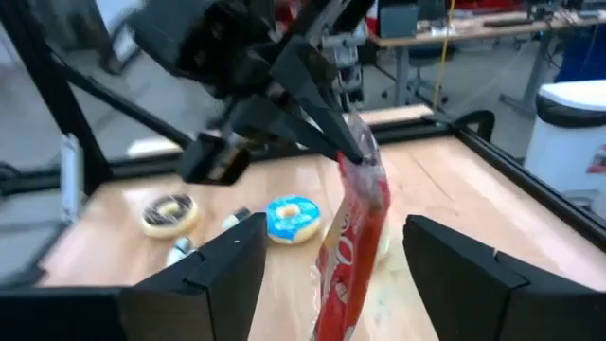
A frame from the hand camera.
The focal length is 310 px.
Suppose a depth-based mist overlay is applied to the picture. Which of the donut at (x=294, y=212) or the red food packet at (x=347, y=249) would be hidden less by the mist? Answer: the red food packet
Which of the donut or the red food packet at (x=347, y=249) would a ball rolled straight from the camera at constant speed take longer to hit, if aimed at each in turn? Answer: the donut
